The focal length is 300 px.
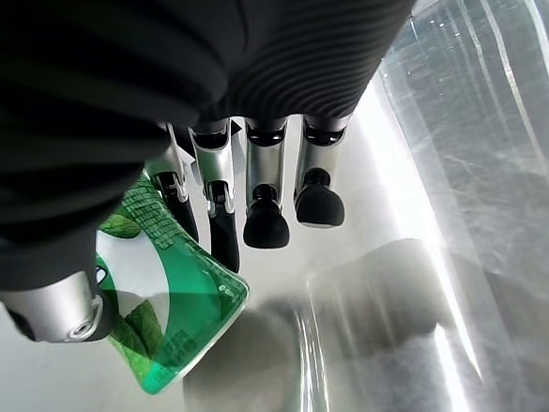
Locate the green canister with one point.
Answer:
(172, 327)

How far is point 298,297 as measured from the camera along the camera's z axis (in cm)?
15.9

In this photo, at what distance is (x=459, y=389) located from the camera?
121 millimetres

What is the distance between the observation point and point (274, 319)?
0.503 feet

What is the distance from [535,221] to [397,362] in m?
0.10

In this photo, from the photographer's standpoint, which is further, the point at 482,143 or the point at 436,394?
the point at 482,143

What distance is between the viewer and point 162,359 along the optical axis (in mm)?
84

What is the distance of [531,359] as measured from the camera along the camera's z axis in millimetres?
123

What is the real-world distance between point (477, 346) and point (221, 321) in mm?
113

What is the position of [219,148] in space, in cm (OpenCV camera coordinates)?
(-2.2, -2.3, 11.6)

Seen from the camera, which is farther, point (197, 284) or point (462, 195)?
point (462, 195)

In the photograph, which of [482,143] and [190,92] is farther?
[482,143]

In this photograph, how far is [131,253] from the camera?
0.10m

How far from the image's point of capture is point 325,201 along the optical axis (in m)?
0.11

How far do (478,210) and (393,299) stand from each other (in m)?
0.07

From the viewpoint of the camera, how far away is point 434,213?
0.579 feet

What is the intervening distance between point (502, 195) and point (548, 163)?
0.093 feet

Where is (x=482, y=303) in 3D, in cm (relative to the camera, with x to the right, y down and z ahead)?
(9.6, 4.5, 14.1)
